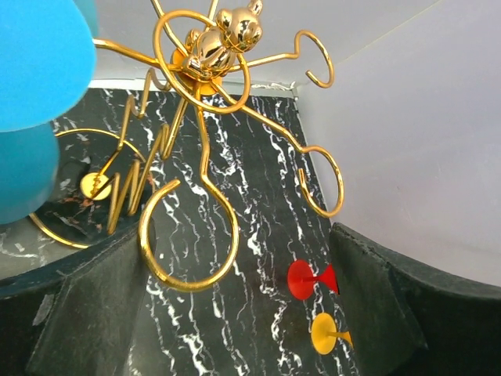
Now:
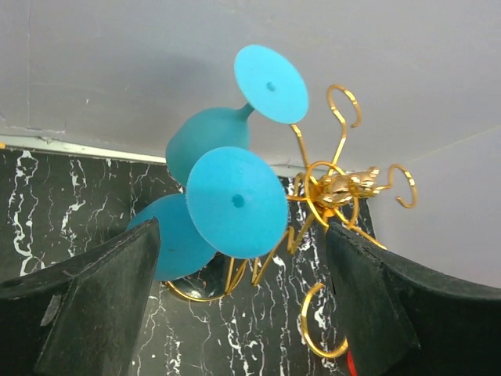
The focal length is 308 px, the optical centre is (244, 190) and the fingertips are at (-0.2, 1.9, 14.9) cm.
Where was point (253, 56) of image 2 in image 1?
out of view
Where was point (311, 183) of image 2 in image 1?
[172, 45]
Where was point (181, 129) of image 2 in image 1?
out of view
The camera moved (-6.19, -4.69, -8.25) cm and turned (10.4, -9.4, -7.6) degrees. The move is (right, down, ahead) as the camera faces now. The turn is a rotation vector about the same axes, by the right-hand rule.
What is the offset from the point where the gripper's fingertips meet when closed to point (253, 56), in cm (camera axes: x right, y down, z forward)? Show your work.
Match in image 1: out of view, so can't triangulate
Estimated depth: about 25.5 cm
Right of the camera = (x - centre x) * depth / focal length = (253 - 244) * 25.5 / 308 = 0.7 cm
Down from the camera = (y - centre y) * depth / focal length = (56 - 190) * 25.5 / 308 = -11.1 cm
From the fingertips = (right, down, depth) - fingertips = (0.7, -11.1, 25.5) - (-0.2, 1.9, 14.9) = (0.9, -13.0, 10.6) cm
Would closing now pinch that exact spot? no
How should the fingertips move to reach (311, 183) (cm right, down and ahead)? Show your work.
Match in image 1: (172, 45)
Lens distortion: small
Without the rotation = (172, 45) rotated by (-10.4, 9.4, 7.6) degrees = (241, 106)
Disparity in y = 106 - 183 = -77 px
Pixels from centre = 106 - 190 = -84 px
Depth = (focal length * move down - pixels from centre * move ahead) / disparity = (308 * (-4.69) - (-84) * (-8.25)) / (-77) = (-1444.52 - 693) / (-77) = -2137.52 / (-77) = 27.8 cm
Right of the camera = (x - centre x) * depth / focal length = (311 - 244) * 27.8 / 308 = 6.0 cm
Down from the camera = (y - centre y) * depth / focal length = (183 - 190) * 27.8 / 308 = -0.6 cm
From the fingertips = (right, down, depth) - fingertips = (6.0, -0.6, 27.8) - (-0.2, 1.9, 14.9) = (6.2, -2.5, 12.9) cm
Would closing now pinch that exact spot? no
